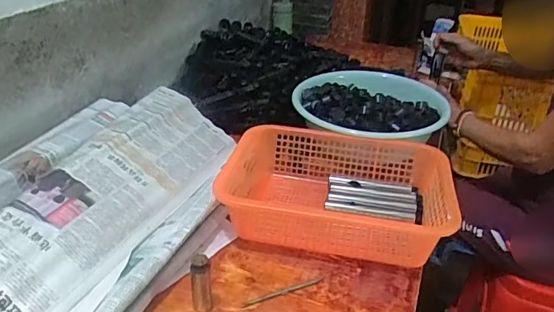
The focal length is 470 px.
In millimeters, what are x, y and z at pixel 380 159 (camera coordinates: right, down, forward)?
(178, 6, 811)

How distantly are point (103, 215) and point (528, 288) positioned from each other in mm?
811

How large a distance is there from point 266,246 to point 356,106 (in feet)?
1.118

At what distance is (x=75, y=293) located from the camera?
1.791ft

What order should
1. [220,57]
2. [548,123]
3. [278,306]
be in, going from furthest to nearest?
[220,57]
[548,123]
[278,306]

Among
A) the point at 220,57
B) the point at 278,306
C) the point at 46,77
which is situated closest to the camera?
the point at 278,306

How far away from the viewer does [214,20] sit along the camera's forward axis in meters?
1.138

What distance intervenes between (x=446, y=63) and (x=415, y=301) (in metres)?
0.657

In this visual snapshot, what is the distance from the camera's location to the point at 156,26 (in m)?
0.938

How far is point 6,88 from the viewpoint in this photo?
0.665 metres

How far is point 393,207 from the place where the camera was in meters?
0.737

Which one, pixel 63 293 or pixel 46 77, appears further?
pixel 46 77

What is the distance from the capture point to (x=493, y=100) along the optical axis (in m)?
1.197

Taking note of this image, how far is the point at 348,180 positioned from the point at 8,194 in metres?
0.508

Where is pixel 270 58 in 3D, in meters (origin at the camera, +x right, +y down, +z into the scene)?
(-0.016, -0.229, 1.105)

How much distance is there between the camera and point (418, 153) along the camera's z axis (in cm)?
78.3

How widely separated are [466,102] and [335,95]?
1.454ft

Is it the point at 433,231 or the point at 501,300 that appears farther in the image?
the point at 501,300

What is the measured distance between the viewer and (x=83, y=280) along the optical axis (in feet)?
1.833

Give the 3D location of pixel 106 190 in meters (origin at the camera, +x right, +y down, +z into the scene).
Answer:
(-0.233, 0.048, 0.642)

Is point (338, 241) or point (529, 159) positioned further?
point (529, 159)

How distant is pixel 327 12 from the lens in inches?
86.90

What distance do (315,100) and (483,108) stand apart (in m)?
0.554
